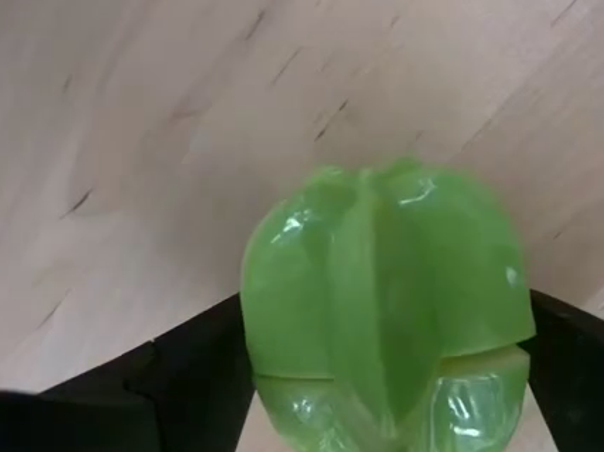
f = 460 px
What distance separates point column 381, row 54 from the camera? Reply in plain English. From where the picture was taken, point column 381, row 54 is about 8.5 centimeters away.
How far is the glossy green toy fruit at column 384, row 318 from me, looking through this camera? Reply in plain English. The glossy green toy fruit at column 384, row 318 sits 7.0 centimeters from the camera.
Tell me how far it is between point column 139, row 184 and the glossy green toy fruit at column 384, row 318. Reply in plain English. As the crow flies, point column 139, row 184 to the glossy green toy fruit at column 384, row 318 is 5.8 centimeters.
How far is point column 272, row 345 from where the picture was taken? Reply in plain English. From the viewpoint of this photo, point column 272, row 345 is 7.9 centimeters away.
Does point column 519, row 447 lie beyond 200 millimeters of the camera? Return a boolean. false
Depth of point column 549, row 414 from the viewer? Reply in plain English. Point column 549, row 414 is at a depth of 8.7 centimeters.
